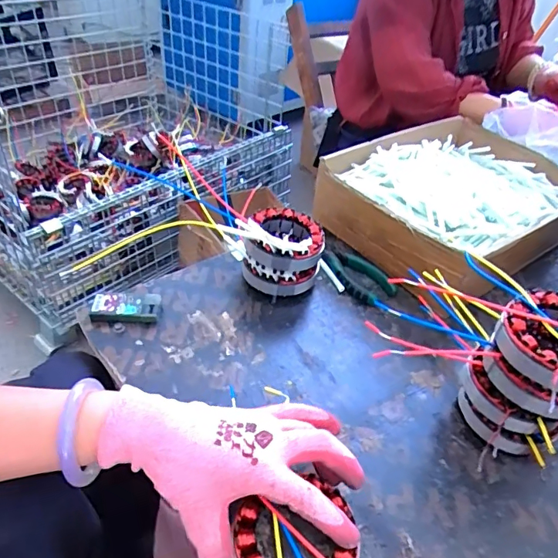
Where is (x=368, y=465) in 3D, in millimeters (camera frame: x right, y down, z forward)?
(75, 157, 387)

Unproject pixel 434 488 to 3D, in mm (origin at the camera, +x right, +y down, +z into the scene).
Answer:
(129, 174, 380)

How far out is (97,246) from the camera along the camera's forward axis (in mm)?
1077

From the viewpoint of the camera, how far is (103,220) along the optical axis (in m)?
1.06

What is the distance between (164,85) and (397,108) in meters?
1.08

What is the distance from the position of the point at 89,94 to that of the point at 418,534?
170.7 centimetres

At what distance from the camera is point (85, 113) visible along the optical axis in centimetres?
161.1

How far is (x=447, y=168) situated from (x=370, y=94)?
41.6cm

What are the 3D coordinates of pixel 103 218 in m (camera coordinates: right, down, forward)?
(-0.388, -0.132, 1.062)

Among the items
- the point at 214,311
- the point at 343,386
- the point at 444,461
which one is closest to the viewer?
the point at 444,461

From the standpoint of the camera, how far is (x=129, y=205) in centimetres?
109.9

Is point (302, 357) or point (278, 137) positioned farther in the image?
point (278, 137)

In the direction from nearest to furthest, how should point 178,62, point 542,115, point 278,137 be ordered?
point 542,115 → point 278,137 → point 178,62

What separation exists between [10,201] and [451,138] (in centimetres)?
92.1

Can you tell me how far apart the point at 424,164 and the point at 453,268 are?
202 millimetres

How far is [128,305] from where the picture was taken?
1.598 feet

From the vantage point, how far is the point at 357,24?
0.92m

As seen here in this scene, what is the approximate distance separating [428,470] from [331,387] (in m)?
0.11

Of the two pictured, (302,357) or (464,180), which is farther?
(464,180)

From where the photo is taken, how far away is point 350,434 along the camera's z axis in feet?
1.34

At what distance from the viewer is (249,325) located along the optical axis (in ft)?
1.65

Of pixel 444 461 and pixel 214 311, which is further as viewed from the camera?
pixel 214 311

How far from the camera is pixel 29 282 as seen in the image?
1.11 metres
